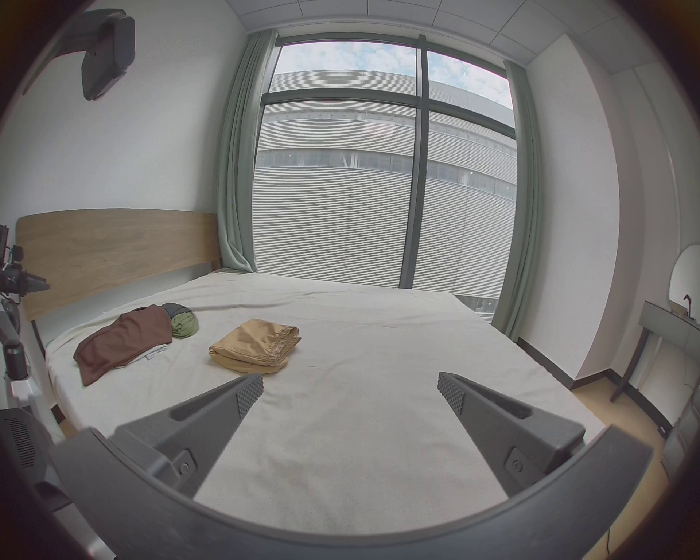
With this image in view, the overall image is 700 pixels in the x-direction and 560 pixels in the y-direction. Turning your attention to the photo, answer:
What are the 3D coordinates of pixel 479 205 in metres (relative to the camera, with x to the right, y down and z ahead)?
(1.082, -0.625, 1.310)

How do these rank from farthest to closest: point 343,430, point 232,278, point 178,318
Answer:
point 232,278 → point 178,318 → point 343,430

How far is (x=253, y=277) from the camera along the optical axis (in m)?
1.33

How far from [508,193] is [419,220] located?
0.91m

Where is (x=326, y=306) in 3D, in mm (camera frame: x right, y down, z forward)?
(-117, 134, 965)

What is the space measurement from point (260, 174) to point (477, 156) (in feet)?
6.11

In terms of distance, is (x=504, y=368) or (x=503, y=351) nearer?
(x=504, y=368)

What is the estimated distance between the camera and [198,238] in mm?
1178

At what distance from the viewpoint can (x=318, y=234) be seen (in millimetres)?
1496

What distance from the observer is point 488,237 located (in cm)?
135.5

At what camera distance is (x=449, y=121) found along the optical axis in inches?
48.00

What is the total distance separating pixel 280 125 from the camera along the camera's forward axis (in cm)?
130.2

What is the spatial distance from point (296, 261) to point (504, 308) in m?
1.85

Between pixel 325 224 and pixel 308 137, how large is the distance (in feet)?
2.53

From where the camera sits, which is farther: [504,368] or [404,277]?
[404,277]

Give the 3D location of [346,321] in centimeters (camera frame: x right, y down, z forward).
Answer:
(-1.0, 17.8, 82.1)

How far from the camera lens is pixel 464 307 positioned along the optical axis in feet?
3.76

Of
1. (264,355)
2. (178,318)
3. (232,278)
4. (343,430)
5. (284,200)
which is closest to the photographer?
(343,430)

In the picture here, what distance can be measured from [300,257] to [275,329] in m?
1.01

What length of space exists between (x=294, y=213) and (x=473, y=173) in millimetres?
1527

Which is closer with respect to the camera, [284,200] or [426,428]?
[426,428]

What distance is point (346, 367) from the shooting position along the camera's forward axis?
52.4 cm

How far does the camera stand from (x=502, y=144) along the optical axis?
1.20 metres
